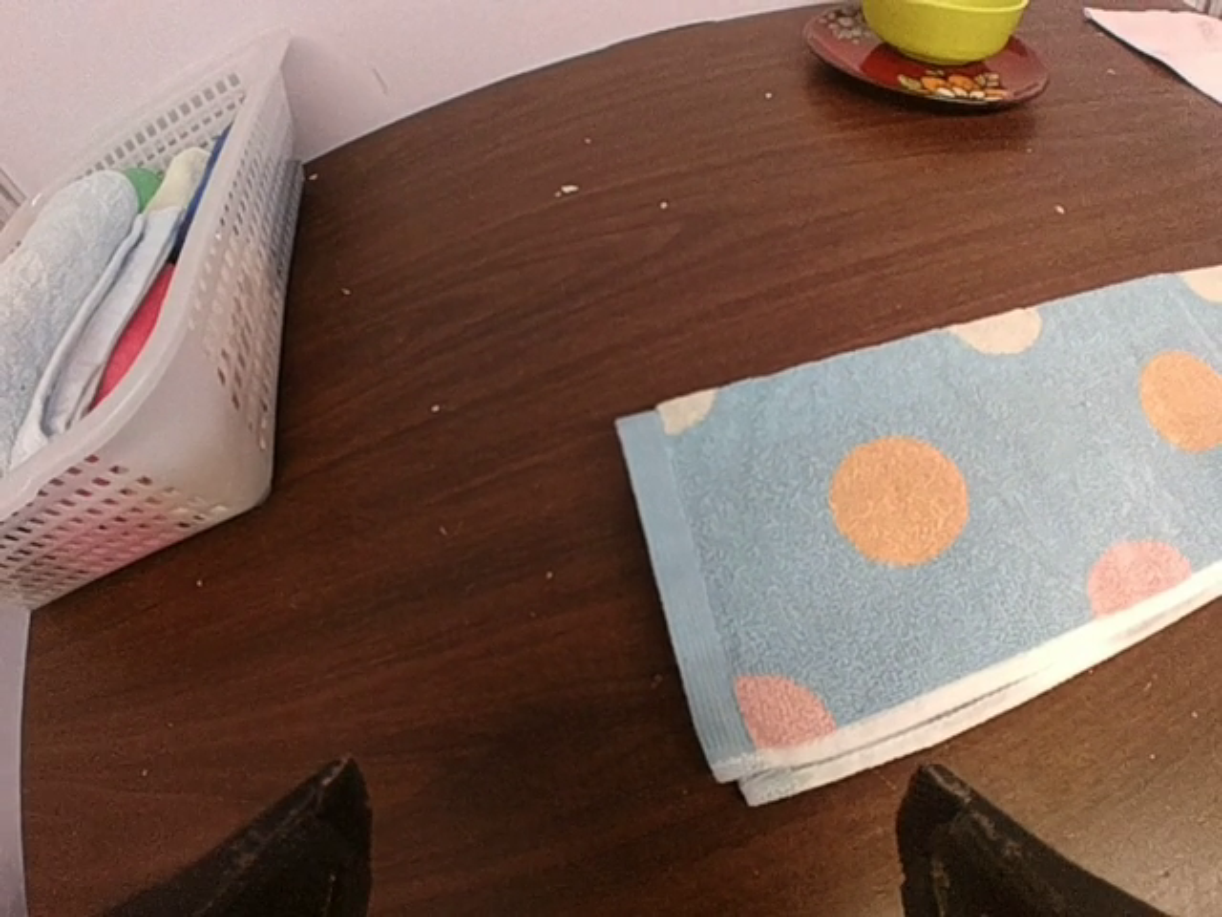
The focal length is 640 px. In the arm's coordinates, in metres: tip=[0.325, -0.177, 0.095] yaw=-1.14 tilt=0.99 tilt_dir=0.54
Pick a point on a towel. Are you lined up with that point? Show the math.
Towel: pixel (905, 533)
Spot straight below the gripper: (682, 820)
Gap right in the image: about 0.072 m
Gap up in the image: about 0.077 m
Image right, in the arm's axes = (cos(yaw), sin(yaw)) = (cos(-1.14), sin(-1.14)) = (0.418, -0.909)
Image up, in the arm's axes = (-sin(yaw), cos(yaw)) = (0.909, 0.418)
Move = gap right * image right + gap up * image up = 0.072 * (0.418, -0.909) + 0.077 * (0.909, 0.418) = (0.100, -0.033) m
Target = tip + move = (0.325, -0.177) + (0.100, -0.033) = (0.425, -0.210) m
Distance to move = sqrt(0.100^2 + (-0.033)^2) = 0.105 m
Lined up (within 0.02 m)? 0.105 >= 0.02, so no
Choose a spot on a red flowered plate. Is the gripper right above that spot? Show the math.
Red flowered plate: pixel (1012, 77)
Spot straight below the gripper: (682, 820)
Gap right in the image: about 0.230 m
Gap up in the image: about 0.367 m
Image right, in the arm's axes = (cos(yaw), sin(yaw)) = (cos(-1.14), sin(-1.14)) = (0.418, -0.909)
Image up, in the arm's axes = (-sin(yaw), cos(yaw)) = (0.909, 0.418)
Move = gap right * image right + gap up * image up = 0.230 * (0.418, -0.909) + 0.367 * (0.909, 0.418) = (0.430, -0.056) m
Target = tip + move = (0.325, -0.177) + (0.430, -0.056) = (0.755, -0.233) m
Distance to move = sqrt(0.430^2 + (-0.056)^2) = 0.434 m
Lined up (within 0.02 m)? 0.434 >= 0.02, so no
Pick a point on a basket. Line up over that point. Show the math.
Basket: pixel (167, 459)
Spot straight below the gripper: (682, 820)
Gap right in the image: about -0.164 m
Gap up in the image: about 0.095 m
Image right, in the arm's axes = (cos(yaw), sin(yaw)) = (cos(-1.14), sin(-1.14)) = (0.418, -0.909)
Image up, in the arm's axes = (-sin(yaw), cos(yaw)) = (0.909, 0.418)
Move = gap right * image right + gap up * image up = -0.164 * (0.418, -0.909) + 0.095 * (0.909, 0.418) = (0.018, 0.189) m
Target = tip + move = (0.325, -0.177) + (0.018, 0.189) = (0.343, 0.012) m
Distance to move = sqrt(0.018^2 + 0.189^2) = 0.190 m
Lined up to begin with (within 0.02 m)? 0.190 >= 0.02, so no
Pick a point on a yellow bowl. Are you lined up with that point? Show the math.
Yellow bowl: pixel (927, 29)
Spot straight below the gripper: (682, 820)
Gap right in the image: about 0.166 m
Gap up in the image: about 0.364 m
Image right, in the arm's axes = (cos(yaw), sin(yaw)) = (cos(-1.14), sin(-1.14)) = (0.418, -0.909)
Image up, in the arm's axes = (-sin(yaw), cos(yaw)) = (0.909, 0.418)
Move = gap right * image right + gap up * image up = 0.166 * (0.418, -0.909) + 0.364 * (0.909, 0.418) = (0.400, 0.001) m
Target = tip + move = (0.325, -0.177) + (0.400, 0.001) = (0.725, -0.176) m
Distance to move = sqrt(0.400^2 + 0.001^2) = 0.400 m
Lined up (within 0.02 m)? 0.400 >= 0.02, so no
